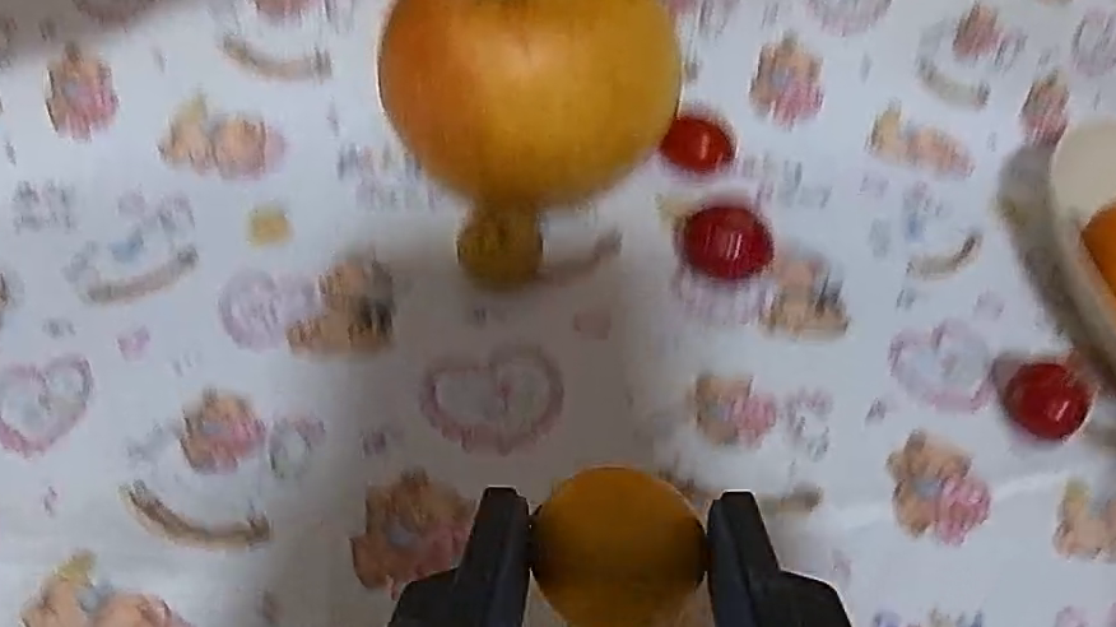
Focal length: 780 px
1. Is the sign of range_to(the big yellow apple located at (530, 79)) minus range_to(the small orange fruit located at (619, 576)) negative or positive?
positive
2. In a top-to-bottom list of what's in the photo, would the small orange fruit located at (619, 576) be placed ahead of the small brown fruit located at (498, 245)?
no
